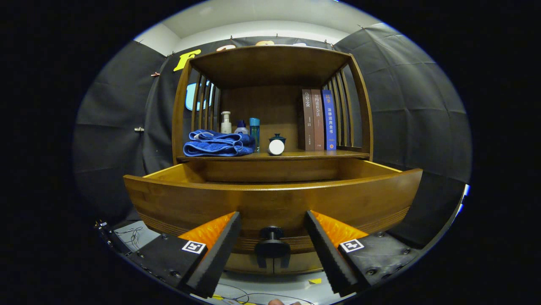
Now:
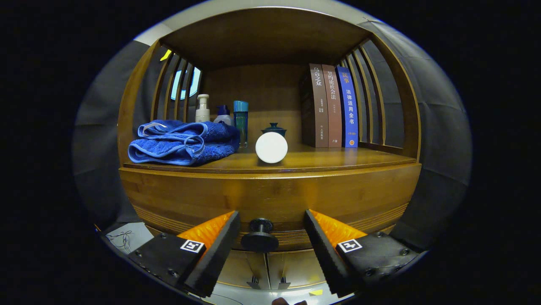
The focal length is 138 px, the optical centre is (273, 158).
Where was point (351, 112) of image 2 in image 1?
[330, 124]
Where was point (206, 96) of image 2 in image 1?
[228, 113]
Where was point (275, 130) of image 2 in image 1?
[278, 138]
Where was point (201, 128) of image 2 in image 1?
[238, 137]
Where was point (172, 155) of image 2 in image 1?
[222, 151]
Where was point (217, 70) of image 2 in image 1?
[233, 90]
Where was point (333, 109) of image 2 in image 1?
[317, 124]
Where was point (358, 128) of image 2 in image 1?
[337, 135]
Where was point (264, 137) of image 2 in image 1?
[272, 142]
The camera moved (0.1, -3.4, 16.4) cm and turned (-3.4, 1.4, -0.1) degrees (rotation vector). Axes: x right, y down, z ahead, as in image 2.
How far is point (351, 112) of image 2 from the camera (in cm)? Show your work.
In image 1: (330, 124)
Lens distortion: too large to triangulate
Estimated depth ~ 29.2 cm
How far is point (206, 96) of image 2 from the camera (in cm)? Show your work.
In image 1: (228, 113)
Lens distortion: too large to triangulate
Estimated depth ~ 32.1 cm
